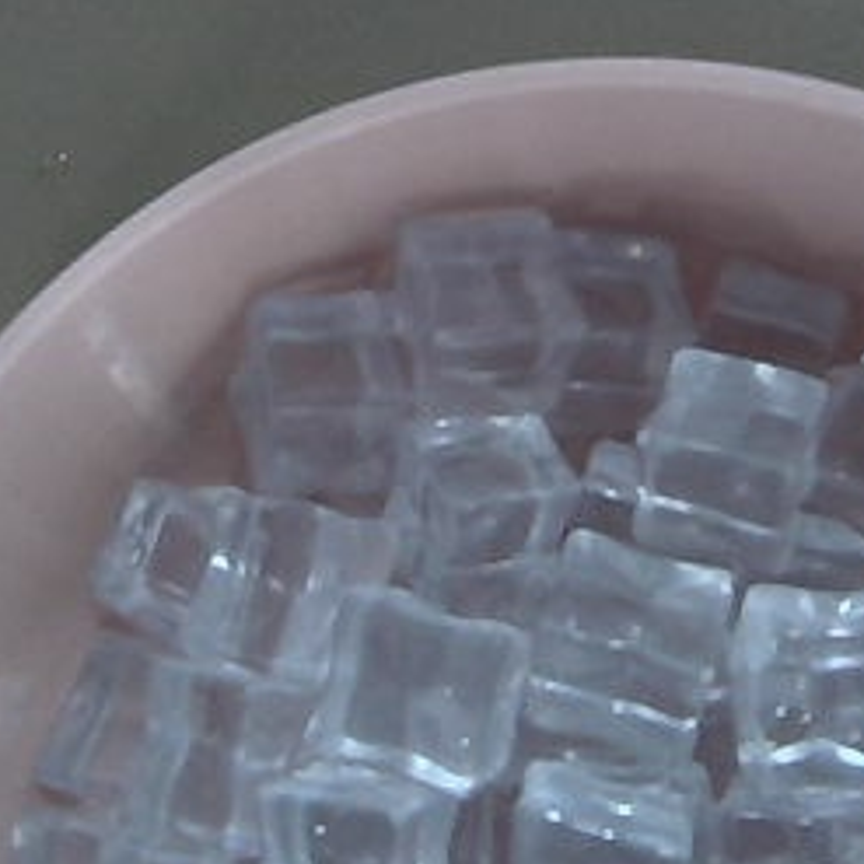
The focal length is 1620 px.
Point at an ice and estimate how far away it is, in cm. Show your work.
Location: (425, 683)
Edge pixels: (335, 665), (516, 719)
Span in pixels = sqrt((516 - 335)^2 + (719 - 665)^2) = 189 px
Real span ≈ 2.6 cm
Distance = focal length * real span / span in pixels = 1620 * 2.6 / 189 = 22.3 cm
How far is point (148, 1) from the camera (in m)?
0.309
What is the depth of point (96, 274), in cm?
20.2
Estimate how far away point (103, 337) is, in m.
0.212
